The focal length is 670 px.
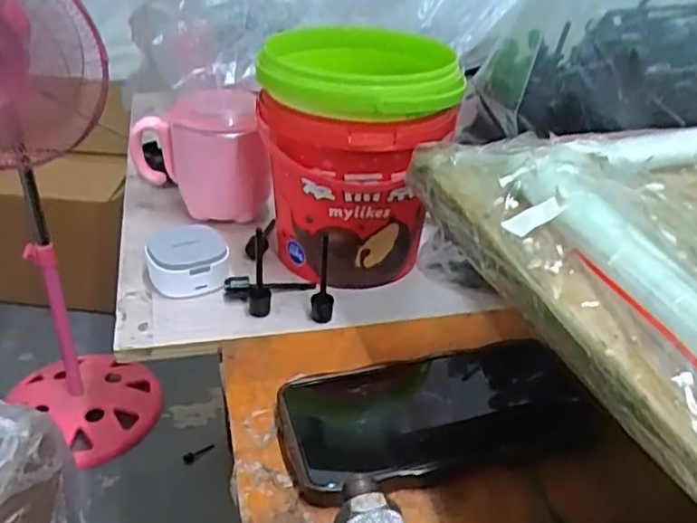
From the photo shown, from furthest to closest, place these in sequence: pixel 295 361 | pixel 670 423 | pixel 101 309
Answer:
pixel 101 309 > pixel 295 361 > pixel 670 423

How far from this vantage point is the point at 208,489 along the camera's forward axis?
118.6cm

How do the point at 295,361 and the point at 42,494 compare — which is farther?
the point at 42,494

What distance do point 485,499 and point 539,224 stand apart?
138 millimetres

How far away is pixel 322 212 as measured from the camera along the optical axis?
44.3 centimetres

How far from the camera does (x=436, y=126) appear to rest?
42.7 centimetres

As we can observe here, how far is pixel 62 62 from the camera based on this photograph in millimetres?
1076

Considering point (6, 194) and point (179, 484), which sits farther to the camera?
point (6, 194)

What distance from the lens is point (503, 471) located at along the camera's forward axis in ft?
1.08

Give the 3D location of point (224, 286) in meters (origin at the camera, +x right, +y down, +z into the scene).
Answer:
(-0.085, 0.017, 0.459)

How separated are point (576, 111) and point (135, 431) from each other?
1.10 m

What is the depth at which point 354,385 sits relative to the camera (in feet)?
1.68

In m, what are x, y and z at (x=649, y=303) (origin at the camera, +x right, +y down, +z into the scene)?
(0.099, 0.014, 0.219)

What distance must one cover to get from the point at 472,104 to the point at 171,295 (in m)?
0.27

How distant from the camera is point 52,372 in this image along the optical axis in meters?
1.36

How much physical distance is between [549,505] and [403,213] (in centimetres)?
21.0

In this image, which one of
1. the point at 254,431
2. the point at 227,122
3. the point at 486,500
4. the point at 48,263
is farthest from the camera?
the point at 48,263

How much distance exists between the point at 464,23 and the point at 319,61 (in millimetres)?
129

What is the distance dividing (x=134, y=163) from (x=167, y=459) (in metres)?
0.82

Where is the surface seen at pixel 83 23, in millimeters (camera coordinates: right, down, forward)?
(-349, -314, 882)

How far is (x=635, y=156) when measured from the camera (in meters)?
0.32

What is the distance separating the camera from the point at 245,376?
39.0 cm
